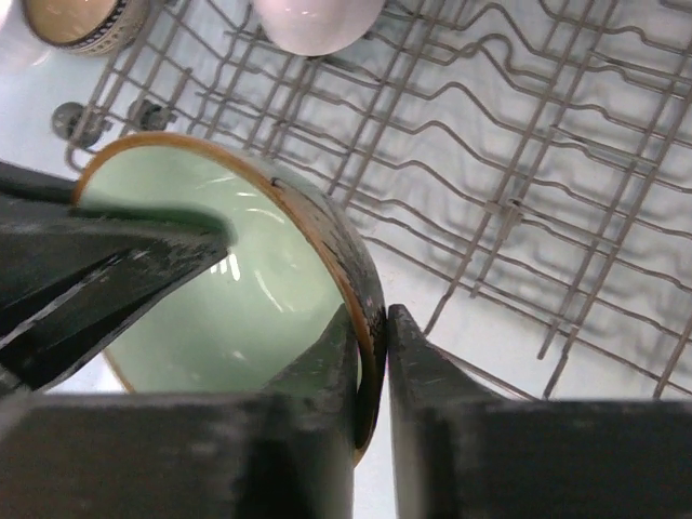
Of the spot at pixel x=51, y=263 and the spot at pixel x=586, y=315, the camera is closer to the spot at pixel x=51, y=263.
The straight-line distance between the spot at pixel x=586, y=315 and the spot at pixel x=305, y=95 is 27.0 cm.
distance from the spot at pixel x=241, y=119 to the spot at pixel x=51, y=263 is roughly 28.0 cm
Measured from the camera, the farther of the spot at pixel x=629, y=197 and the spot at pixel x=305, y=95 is the spot at pixel x=305, y=95.
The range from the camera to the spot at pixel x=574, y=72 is 31.4 cm.
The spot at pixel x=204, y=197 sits 16.2 cm from the camera.
